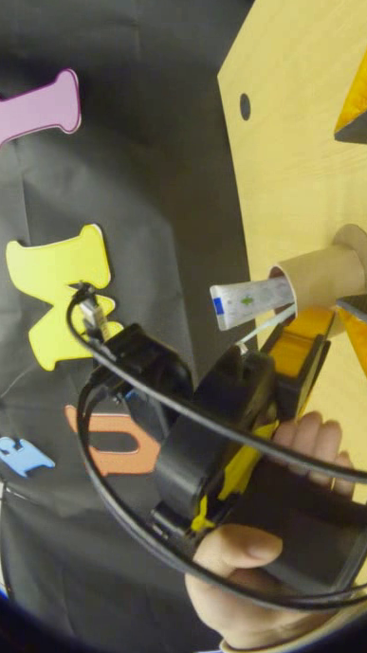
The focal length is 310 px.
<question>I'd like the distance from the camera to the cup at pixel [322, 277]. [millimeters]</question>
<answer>249 millimetres</answer>
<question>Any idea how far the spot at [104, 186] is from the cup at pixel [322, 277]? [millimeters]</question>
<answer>510 millimetres</answer>
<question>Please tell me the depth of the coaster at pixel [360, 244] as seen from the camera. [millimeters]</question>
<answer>252 millimetres</answer>
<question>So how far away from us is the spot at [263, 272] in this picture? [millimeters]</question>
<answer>562 millimetres</answer>
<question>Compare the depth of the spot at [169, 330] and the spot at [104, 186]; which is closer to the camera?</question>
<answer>The spot at [104, 186]</answer>
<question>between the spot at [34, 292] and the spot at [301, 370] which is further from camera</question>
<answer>The spot at [34, 292]</answer>
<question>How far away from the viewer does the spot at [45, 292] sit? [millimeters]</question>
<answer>671 millimetres</answer>
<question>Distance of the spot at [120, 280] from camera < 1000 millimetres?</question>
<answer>Yes</answer>
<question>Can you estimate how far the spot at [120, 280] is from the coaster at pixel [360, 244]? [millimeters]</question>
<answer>548 millimetres</answer>
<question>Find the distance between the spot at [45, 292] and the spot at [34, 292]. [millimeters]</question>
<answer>38 millimetres</answer>
